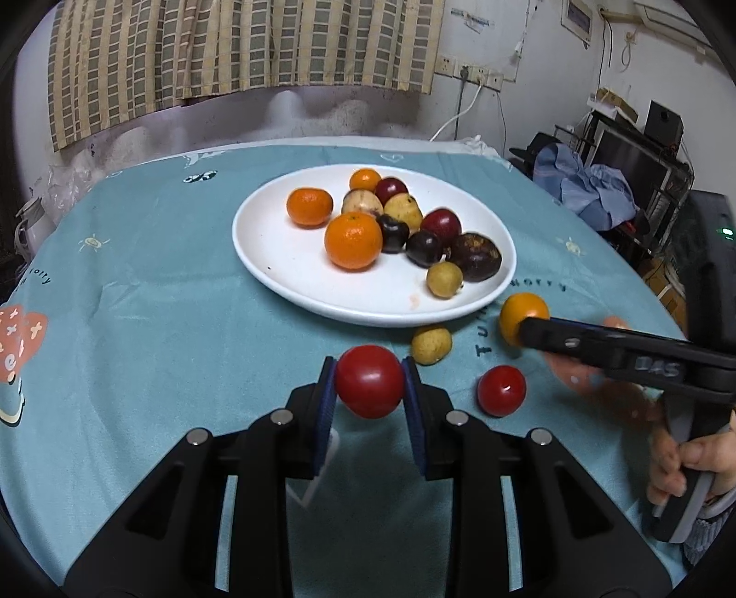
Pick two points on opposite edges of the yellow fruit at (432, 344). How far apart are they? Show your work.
True size ≈ 2.7 cm
Edge pixels: (410, 349), (452, 341)
Size in the image = √((452 - 410)² + (349 - 341)²) = 43 px
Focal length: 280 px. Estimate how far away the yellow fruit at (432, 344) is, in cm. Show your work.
Depth = focal length · true size / size in the image = 280 · 2.7 / 43 = 17.6 cm
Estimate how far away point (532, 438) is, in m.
0.063
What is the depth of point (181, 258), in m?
0.219
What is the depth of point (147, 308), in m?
0.174
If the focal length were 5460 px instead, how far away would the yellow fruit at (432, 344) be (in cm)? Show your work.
Depth = focal length · true size / size in the image = 5460 · 2.7 / 43 = 342.8 cm
